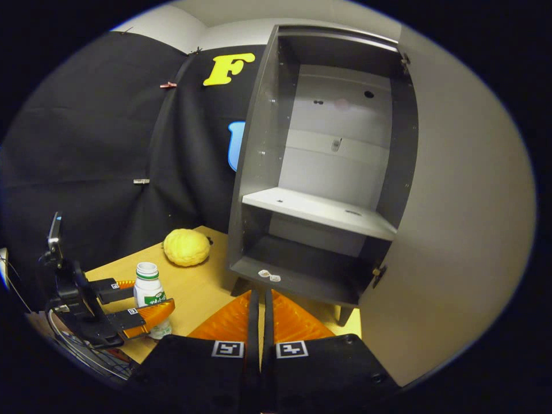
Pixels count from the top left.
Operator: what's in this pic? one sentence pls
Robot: A wide fisheye shot of an open, mostly empty grey cabinet beside a wooden surface with a bottle and a yellow rounded object, with black and orange grippers in view.
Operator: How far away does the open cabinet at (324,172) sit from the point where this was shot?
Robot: about 61.4 cm
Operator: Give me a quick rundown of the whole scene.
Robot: A fisheye view shows a grey cabinet standing open, with a light-colored shelf inside, next to a wooden tabletop. A yellow rounded object and a white bottle with a green label are on the left, near a black gripper with orange fingers. Black fabric hangs behind, with a yellow letter F and a blue shape on it, and another gripper's jaws show at the bottom.
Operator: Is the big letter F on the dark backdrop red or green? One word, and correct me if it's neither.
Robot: Yellow
